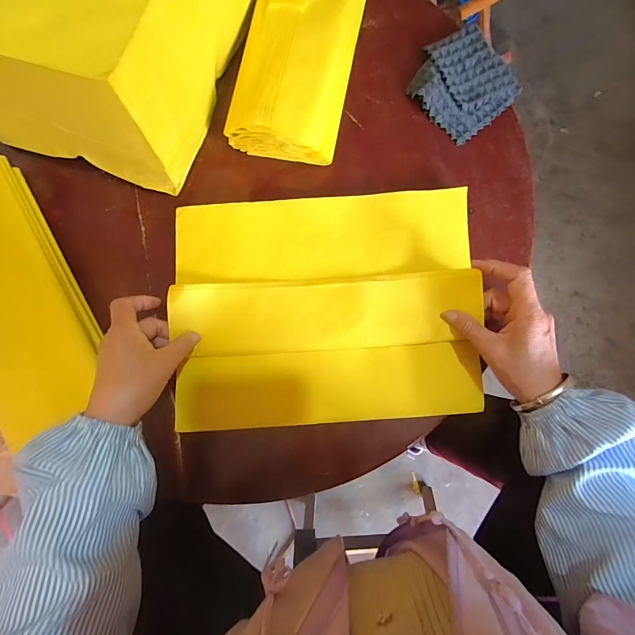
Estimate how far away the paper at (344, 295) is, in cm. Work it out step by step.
Endpoints: (167, 309), (484, 309)
Real size ~ 37.3 cm
Size in pixels = 484 - 167 = 317 px
Focal length ~ 320 px
Depth = focal length * real size / size in pixels = 320 * 37.3 / 317 = 37.7 cm
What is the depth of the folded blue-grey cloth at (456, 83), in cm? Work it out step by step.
Endpoints: (427, 45), (491, 123)
Real size ~ 13.0 cm
Size in pixels = sqrt((491 - 427)**2 + (123 - 45)**2) = 101 px
Depth = focal length * real size / size in pixels = 320 * 13.0 / 101 = 41.2 cm
